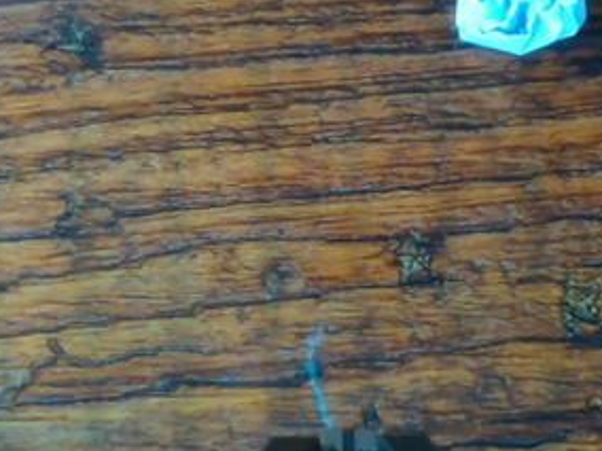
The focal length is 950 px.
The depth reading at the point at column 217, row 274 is 43 cm.
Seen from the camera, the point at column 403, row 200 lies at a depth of 42 cm.
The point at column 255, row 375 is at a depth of 43 cm.
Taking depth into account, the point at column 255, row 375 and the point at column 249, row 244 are 6 cm apart.
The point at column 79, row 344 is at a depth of 43 cm.
